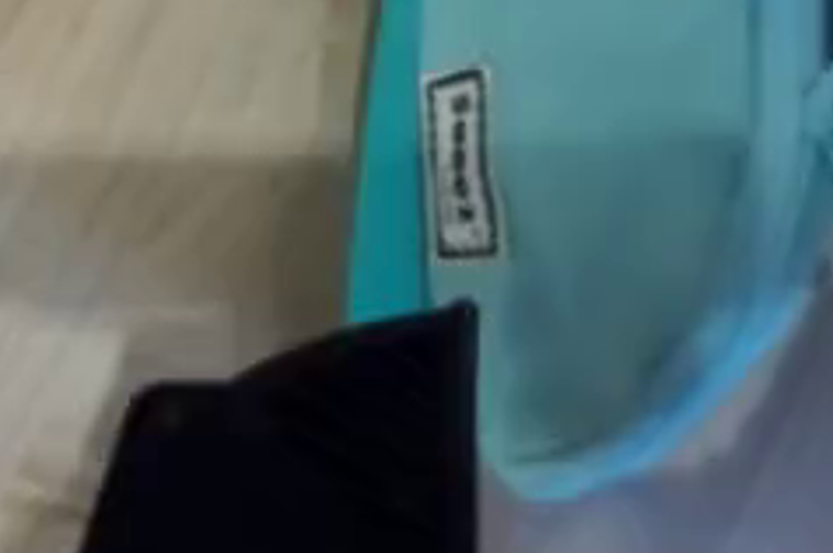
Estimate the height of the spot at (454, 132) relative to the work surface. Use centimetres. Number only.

4.5

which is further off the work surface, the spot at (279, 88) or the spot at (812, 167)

spot at (812, 167)

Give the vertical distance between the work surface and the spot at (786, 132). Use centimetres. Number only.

9.5

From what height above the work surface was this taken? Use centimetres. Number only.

26.4

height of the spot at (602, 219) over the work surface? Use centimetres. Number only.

6.9

